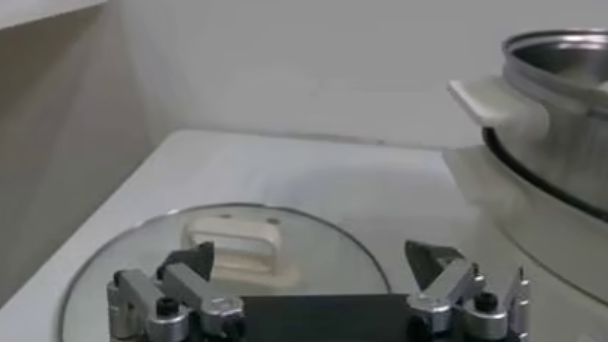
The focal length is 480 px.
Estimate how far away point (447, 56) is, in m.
0.671
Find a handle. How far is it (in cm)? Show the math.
Pixel: (497, 107)
Edges: (450, 94), (545, 112)
Apparent size = √((545 - 450)² + (112 - 94)²) = 97 px
Actual size ≈ 6.9 cm
Depth = focal length · actual size / apparent size = 480 · 6.9 / 97 = 34.1 cm
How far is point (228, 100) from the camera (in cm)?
74.6
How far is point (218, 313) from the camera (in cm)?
15.2
